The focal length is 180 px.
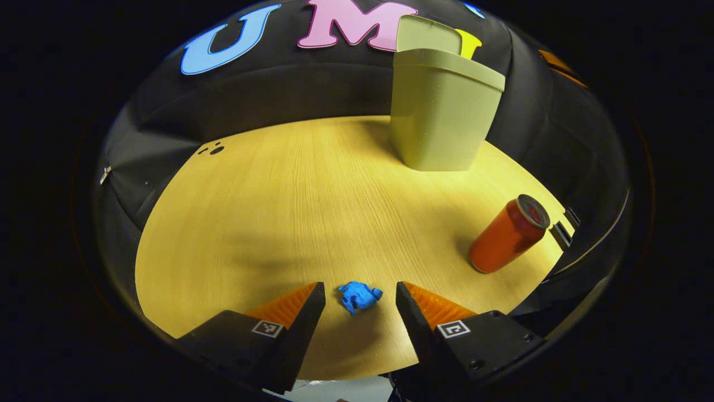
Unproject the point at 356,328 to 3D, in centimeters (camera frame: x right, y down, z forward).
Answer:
(-0.3, 14.0, 14.1)

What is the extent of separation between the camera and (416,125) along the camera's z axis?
0.924ft

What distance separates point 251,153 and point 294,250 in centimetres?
34.4

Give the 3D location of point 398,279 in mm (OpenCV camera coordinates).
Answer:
(45, 94, 184)

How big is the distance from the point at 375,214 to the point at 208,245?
0.27 metres

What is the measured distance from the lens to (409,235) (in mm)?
229

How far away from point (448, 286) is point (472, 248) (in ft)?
0.23

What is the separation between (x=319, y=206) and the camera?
0.26 metres

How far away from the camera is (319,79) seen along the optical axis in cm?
39.4

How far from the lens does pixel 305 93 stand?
42.9 cm

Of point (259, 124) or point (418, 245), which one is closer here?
point (418, 245)

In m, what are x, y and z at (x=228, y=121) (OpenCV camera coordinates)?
(-0.443, -0.327, 0.418)

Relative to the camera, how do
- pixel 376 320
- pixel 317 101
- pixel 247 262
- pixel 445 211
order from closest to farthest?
pixel 376 320
pixel 247 262
pixel 445 211
pixel 317 101

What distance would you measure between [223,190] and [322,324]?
1.063 ft

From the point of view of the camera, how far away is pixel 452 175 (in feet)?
1.11

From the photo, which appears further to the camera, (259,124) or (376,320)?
(259,124)

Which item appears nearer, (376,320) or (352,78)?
(376,320)

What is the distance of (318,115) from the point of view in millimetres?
528

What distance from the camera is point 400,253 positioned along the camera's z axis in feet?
0.69

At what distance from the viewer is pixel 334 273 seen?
18.8cm

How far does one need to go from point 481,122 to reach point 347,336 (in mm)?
433

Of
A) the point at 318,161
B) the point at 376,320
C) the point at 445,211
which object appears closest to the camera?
the point at 376,320

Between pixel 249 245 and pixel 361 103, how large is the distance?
57.6 centimetres
